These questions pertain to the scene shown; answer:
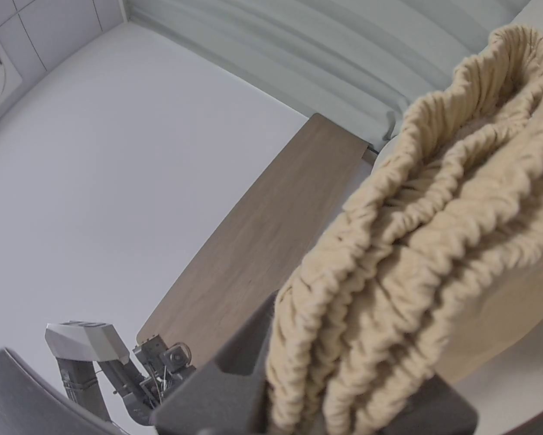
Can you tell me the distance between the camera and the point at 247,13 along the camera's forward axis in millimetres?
910

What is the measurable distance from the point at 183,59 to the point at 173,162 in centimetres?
87.0

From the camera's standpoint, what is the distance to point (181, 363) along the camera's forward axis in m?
0.301

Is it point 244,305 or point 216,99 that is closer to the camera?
point 244,305

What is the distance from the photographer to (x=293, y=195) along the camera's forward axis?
109.2 cm

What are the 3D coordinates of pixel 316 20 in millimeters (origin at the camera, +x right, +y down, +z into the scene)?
(174, -892, 772)

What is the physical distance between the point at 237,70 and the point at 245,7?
0.431m

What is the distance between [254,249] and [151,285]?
0.498 metres

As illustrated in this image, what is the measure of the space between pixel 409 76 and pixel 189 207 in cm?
121.3

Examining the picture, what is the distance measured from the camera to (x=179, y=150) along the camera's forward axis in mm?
1181

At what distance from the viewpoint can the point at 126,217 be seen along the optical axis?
1058mm

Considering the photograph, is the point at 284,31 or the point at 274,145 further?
the point at 274,145

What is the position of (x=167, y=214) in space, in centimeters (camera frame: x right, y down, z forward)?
(-50.7, -0.5, 108.2)

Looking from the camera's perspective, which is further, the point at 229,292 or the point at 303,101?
the point at 303,101

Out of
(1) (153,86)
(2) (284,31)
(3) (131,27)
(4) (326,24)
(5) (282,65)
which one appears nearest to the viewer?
(4) (326,24)

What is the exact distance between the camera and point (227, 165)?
1.179 metres

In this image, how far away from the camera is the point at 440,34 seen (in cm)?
51.7

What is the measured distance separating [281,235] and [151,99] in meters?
1.172

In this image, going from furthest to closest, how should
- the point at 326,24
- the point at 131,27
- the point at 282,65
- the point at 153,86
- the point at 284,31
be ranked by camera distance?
the point at 131,27 > the point at 153,86 > the point at 282,65 > the point at 284,31 > the point at 326,24

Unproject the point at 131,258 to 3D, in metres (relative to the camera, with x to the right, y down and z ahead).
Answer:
(-0.654, 0.206, 1.007)

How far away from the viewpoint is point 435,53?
0.585 m

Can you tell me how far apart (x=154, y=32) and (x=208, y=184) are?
60.33 inches

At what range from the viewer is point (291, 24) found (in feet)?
2.775
